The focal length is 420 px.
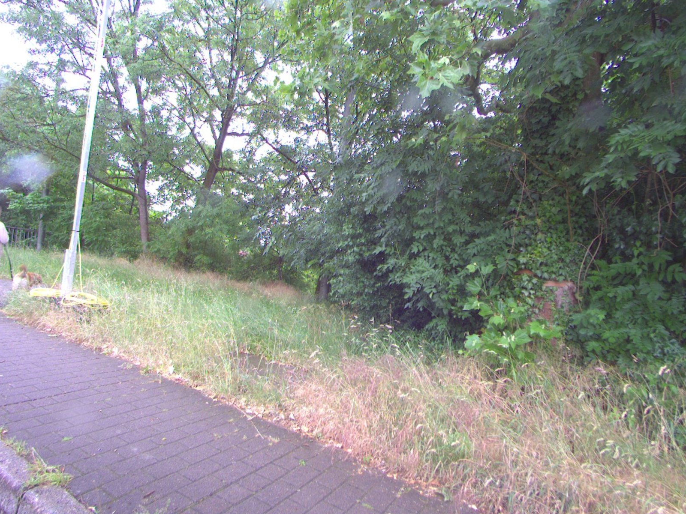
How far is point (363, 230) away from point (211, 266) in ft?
40.1

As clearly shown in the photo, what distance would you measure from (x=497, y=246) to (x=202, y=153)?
15.8 meters

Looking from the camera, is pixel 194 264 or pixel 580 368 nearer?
pixel 580 368

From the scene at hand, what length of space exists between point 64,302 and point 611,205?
21.5 feet

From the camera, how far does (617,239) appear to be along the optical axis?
378 centimetres

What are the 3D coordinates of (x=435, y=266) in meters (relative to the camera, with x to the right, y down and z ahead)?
(0.99, 0.09, 4.50)

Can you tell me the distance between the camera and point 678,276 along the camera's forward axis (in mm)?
3481

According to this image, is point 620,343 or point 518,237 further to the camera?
point 518,237

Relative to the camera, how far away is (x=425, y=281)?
457cm

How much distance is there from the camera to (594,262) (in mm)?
4085

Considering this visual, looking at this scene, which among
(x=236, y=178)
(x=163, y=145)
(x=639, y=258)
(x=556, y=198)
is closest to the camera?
(x=639, y=258)

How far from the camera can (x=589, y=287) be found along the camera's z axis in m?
3.87

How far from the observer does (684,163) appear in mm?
2917

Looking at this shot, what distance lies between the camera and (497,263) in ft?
14.1

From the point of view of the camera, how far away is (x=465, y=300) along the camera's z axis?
14.5 ft

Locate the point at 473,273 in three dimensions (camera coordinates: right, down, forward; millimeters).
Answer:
(1281, 160, 4173)

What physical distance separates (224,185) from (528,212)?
15.5m

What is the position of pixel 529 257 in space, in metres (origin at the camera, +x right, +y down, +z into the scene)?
(1.87, 0.00, 4.26)

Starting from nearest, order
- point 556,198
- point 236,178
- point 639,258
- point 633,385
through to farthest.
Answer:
point 633,385, point 639,258, point 556,198, point 236,178

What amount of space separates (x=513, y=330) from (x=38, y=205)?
1857 centimetres

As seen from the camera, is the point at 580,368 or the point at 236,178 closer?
the point at 580,368

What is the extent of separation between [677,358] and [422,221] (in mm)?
2458

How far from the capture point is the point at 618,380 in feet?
11.8
